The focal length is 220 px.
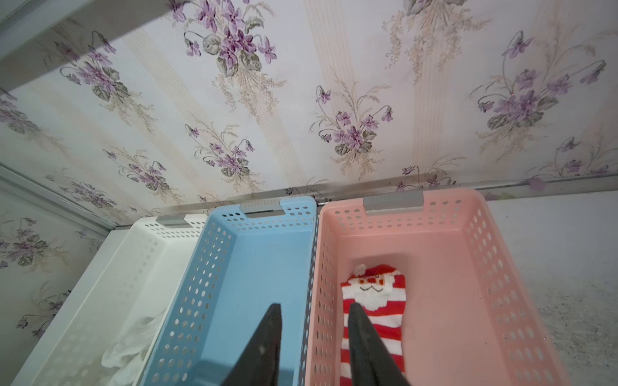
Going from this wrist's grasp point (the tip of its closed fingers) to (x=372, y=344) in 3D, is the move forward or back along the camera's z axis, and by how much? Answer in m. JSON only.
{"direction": "back", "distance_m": 0.025}

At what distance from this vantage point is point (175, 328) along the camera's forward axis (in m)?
0.315

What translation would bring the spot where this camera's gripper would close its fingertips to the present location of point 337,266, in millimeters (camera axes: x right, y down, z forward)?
(42, 60, 251)

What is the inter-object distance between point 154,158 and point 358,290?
44.2 cm

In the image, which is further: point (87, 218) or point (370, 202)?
point (87, 218)

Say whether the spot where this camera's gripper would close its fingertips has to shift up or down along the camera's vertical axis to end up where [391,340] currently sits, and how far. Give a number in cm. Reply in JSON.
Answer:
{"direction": "down", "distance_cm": 12.3}

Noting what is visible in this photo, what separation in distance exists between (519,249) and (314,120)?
0.331 meters

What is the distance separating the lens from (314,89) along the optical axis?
0.298 m

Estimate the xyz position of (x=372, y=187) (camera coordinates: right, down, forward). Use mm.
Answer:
(122, -8, 425)

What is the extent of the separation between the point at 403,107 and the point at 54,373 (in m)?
0.657

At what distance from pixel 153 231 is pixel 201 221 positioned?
16.2 cm

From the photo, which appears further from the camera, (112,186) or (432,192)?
(112,186)

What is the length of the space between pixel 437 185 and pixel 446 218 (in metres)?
0.109

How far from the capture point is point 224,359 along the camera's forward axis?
0.331 m

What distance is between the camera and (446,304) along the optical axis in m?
0.282

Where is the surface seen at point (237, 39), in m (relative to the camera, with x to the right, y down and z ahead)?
(-0.089, -0.172, 0.262)

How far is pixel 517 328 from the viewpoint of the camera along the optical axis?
0.705 ft

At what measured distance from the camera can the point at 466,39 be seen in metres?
0.236

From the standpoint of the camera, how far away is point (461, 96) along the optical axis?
282 mm

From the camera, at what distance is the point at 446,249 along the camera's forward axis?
319 millimetres

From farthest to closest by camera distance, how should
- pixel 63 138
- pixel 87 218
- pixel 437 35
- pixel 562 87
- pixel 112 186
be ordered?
pixel 87 218 > pixel 112 186 > pixel 63 138 > pixel 562 87 > pixel 437 35

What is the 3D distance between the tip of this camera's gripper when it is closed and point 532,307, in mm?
231

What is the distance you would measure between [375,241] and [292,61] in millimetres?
278

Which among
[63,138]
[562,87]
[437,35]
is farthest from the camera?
[63,138]

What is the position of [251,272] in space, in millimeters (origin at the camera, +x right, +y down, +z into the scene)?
(-110, 140, 401)

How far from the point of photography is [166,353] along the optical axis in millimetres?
297
